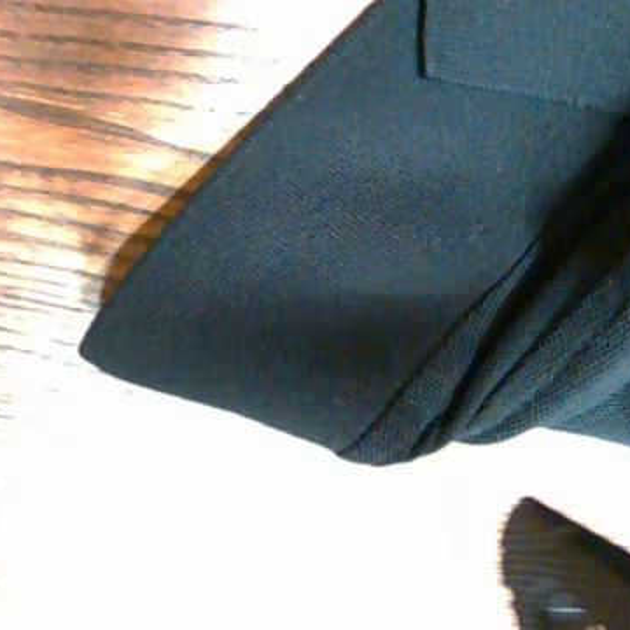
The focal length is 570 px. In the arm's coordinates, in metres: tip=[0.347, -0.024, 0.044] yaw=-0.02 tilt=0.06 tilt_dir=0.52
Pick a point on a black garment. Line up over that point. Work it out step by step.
Black garment: pixel (480, 256)
Where the gripper would land: (232, 366)
Offset right in the image ~ 0.058 m
Offset up in the image ~ 0.028 m
Image right, in the arm's axes = (cos(yaw), sin(yaw)) = (cos(-0.02), sin(-0.02)) = (1.000, -0.020)
Image up, in the arm's axes = (-sin(yaw), cos(yaw)) = (0.020, 1.000)
Move = offset right * image right + offset up * image up = 0.058 * (1.000, -0.020) + 0.028 * (0.020, 1.000) = (0.059, 0.027) m
New position = tip + move = (0.347, -0.024) + (0.059, 0.027) = (0.406, 0.003) m
Length of the move = sqrt(0.059**2 + 0.027**2) = 0.065 m
Lined up before the move (within 0.02 m)? 0.065 >= 0.02, so no
